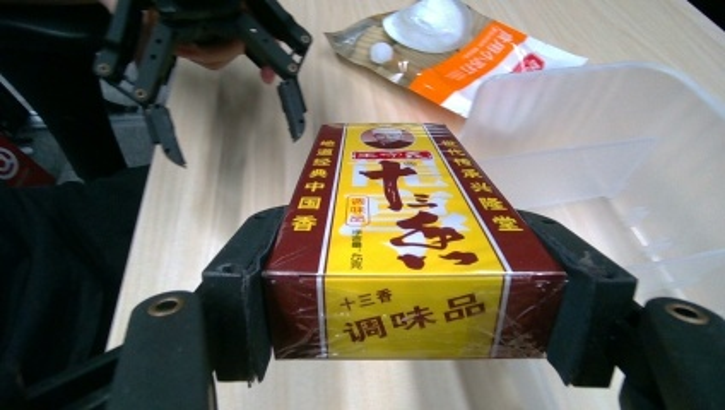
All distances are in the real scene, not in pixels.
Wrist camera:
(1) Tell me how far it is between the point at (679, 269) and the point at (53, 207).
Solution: 0.474 metres
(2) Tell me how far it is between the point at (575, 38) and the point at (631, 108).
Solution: 0.211 metres
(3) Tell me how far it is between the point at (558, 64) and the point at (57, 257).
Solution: 0.469 metres
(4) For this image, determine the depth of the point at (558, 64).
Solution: 0.351 metres
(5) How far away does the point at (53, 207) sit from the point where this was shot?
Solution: 0.337 metres
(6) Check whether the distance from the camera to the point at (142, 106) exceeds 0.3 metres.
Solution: no
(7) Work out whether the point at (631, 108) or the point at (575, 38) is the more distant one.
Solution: the point at (575, 38)
